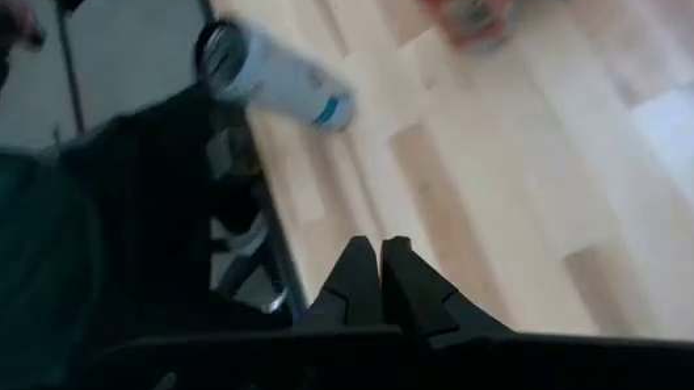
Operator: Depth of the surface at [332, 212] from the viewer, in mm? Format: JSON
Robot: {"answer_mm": 418}
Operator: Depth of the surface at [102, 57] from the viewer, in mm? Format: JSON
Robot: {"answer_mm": 1917}
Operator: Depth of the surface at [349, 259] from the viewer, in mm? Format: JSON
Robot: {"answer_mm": 89}
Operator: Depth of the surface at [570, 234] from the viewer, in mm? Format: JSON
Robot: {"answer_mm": 315}
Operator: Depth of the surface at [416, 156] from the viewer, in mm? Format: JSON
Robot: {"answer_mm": 381}
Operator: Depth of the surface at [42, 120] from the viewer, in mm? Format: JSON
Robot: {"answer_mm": 2159}
